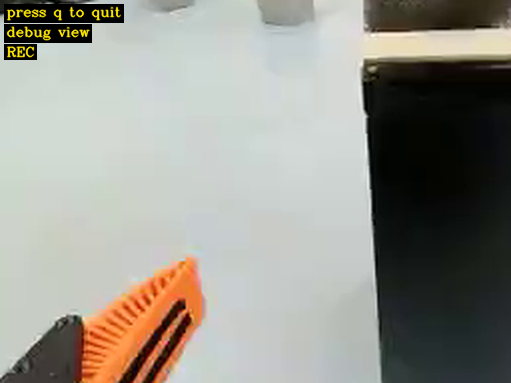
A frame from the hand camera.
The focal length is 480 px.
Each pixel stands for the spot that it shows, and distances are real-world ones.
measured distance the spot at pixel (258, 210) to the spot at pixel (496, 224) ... 1.01 meters
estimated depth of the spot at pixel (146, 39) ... 2.44 meters
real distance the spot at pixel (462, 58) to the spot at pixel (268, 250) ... 0.99 meters
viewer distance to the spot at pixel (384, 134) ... 0.42 meters
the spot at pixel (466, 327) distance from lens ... 0.60 meters
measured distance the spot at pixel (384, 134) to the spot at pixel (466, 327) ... 0.34 meters
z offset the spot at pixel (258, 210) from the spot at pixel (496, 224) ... 0.98 meters
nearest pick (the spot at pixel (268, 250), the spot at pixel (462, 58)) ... the spot at pixel (462, 58)
